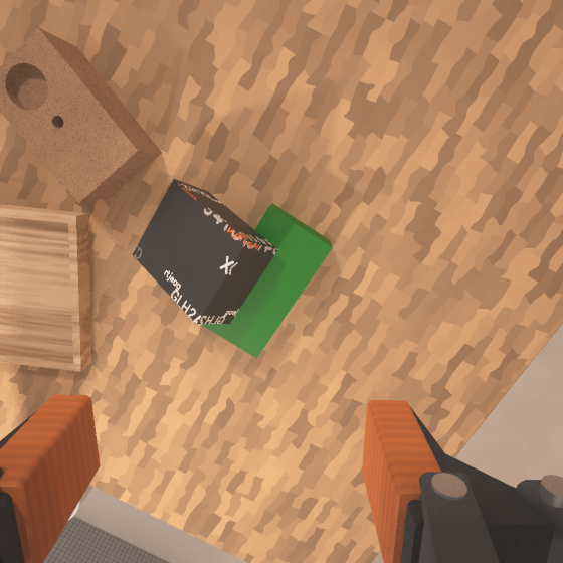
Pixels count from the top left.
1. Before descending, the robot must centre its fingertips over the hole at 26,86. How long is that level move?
~225 mm
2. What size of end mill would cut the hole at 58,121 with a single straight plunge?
~9 mm
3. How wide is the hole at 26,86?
~33 mm
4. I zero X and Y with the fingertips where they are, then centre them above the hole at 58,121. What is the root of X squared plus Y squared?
~195 mm
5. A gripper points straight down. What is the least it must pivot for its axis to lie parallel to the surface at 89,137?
~90 degrees
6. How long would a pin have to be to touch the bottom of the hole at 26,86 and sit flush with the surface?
~11 mm
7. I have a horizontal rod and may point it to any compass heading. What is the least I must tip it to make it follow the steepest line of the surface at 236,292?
~57 degrees
